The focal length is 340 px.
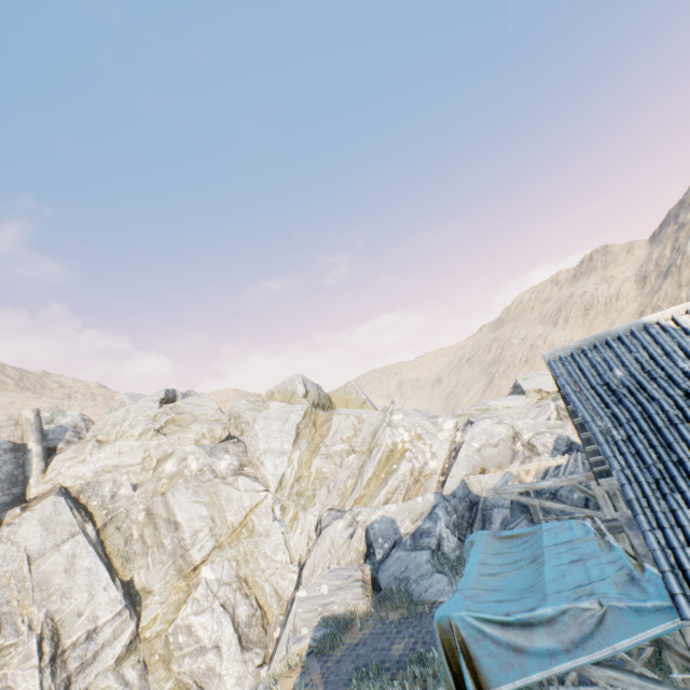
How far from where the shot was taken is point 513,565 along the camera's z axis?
21.0 ft

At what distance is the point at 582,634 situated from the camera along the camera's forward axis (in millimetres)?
4523

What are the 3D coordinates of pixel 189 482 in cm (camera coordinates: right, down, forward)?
(-1056, 932, 2339)

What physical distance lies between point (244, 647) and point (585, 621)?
20056mm

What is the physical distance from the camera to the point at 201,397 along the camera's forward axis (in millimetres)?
33312

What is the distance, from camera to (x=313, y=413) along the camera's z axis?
28109 millimetres

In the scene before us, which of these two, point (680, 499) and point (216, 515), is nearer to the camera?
point (680, 499)

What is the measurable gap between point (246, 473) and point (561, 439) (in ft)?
63.8

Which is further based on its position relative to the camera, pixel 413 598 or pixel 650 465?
pixel 413 598

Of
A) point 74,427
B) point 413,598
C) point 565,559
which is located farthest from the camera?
point 74,427

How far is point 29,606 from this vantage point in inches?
731

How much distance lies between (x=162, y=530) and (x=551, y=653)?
24056mm

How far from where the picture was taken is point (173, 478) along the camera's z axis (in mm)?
24359

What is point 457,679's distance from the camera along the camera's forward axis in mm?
5305

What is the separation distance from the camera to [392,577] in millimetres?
13945

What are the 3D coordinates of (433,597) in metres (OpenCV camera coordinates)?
(3.10, 8.81, 12.02)

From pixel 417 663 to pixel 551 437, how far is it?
13.6m

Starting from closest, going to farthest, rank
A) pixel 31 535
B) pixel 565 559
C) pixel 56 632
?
1. pixel 565 559
2. pixel 56 632
3. pixel 31 535

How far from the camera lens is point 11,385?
7469cm

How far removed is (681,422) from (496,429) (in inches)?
649

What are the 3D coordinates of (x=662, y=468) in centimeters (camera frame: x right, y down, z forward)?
(403, 157, 438)

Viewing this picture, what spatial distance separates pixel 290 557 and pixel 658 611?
1972cm
